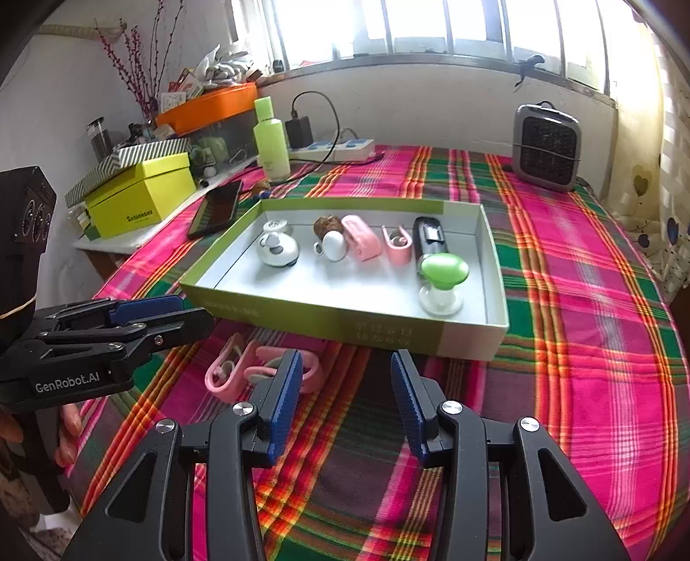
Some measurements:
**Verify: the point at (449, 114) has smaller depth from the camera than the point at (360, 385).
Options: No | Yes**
No

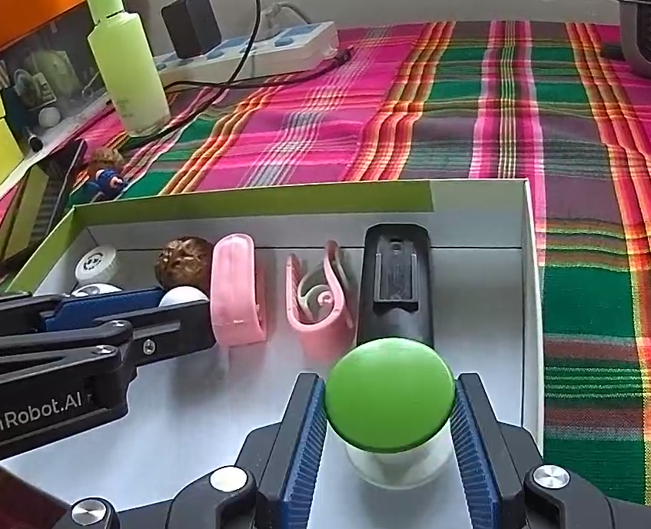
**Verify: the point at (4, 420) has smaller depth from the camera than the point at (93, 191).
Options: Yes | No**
Yes

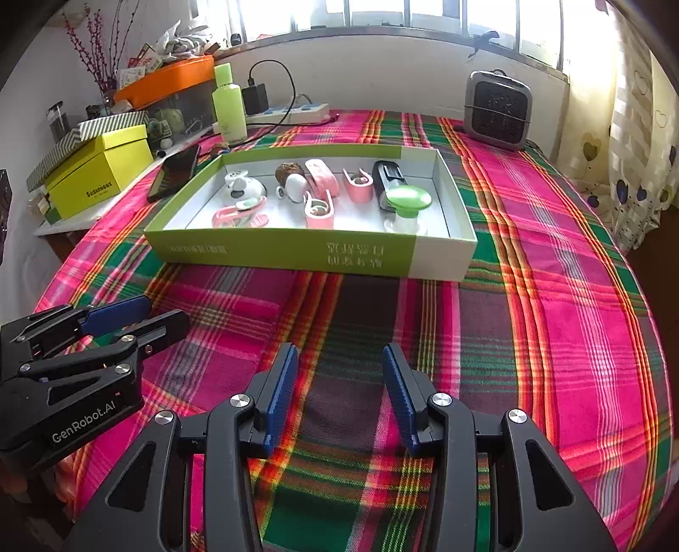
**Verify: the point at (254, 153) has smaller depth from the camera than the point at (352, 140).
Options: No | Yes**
Yes

